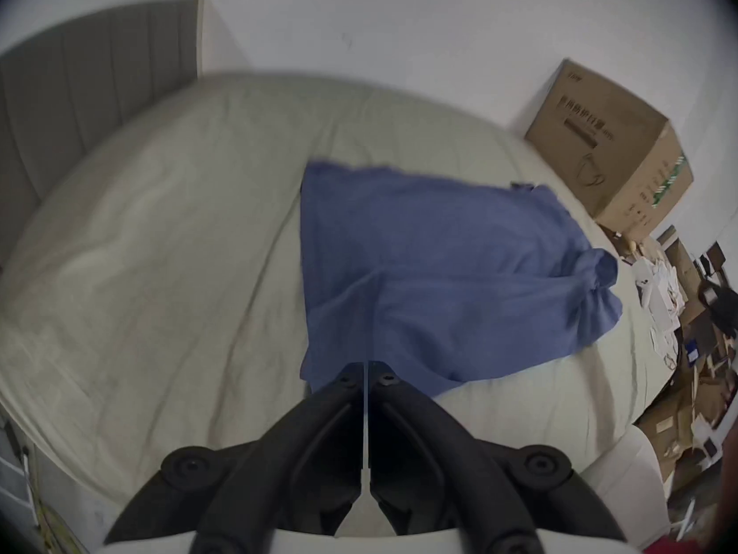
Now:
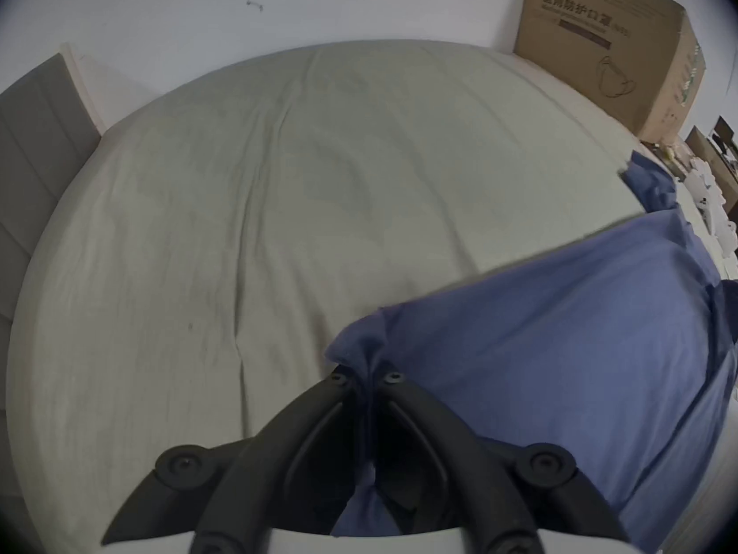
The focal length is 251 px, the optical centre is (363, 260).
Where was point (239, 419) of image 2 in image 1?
[294, 204]
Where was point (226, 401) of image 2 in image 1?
[291, 198]
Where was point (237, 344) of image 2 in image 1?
[303, 185]
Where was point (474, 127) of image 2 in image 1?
[441, 160]
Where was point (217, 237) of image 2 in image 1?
[303, 153]
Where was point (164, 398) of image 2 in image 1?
[257, 191]
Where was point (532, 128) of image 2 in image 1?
[481, 173]
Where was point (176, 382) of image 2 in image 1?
[267, 188]
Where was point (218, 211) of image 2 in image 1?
[305, 145]
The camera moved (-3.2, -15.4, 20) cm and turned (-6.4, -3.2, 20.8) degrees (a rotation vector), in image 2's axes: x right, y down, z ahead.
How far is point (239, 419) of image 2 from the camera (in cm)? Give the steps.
Same point in image 1: (294, 204)
Lens distortion: too large to triangulate
Estimated depth ≈ 10.4 cm
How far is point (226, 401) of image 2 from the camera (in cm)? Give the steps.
Same point in image 1: (291, 198)
Lens distortion: too large to triangulate
Estimated depth ≈ 10.8 cm
